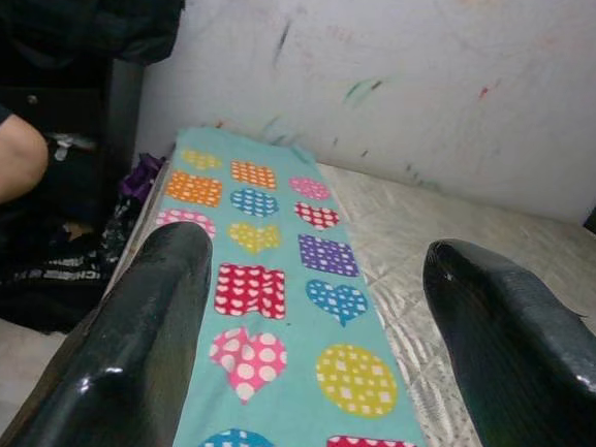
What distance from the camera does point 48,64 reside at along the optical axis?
2.903 feet

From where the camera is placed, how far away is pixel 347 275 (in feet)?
2.91

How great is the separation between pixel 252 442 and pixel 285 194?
2.350 feet

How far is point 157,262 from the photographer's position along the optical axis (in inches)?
2.98

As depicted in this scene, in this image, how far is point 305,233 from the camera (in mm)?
982

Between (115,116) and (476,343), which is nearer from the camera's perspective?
(476,343)

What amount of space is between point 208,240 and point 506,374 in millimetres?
68

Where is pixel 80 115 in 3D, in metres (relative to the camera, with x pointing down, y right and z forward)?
(-0.256, -0.516, 0.975)

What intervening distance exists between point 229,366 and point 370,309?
322mm

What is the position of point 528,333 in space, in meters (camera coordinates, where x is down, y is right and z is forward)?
(0.017, 0.035, 0.063)

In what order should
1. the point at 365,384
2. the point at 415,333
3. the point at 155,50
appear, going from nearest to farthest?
the point at 365,384 < the point at 415,333 < the point at 155,50

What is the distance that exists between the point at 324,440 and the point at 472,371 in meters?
0.52

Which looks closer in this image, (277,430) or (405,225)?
(277,430)

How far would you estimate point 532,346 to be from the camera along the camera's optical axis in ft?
0.20

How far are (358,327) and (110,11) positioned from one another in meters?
0.82

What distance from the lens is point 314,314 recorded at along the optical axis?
0.74m

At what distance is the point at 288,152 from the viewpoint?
140.8 centimetres

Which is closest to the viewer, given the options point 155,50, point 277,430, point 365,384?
point 277,430

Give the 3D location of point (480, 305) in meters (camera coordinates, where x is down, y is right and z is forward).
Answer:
(0.015, 0.033, 0.076)

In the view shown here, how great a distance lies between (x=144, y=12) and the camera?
2.926 ft

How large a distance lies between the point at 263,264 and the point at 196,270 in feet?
2.44

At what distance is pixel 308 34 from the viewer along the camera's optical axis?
1.29 meters

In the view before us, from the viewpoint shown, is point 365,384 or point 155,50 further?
point 155,50
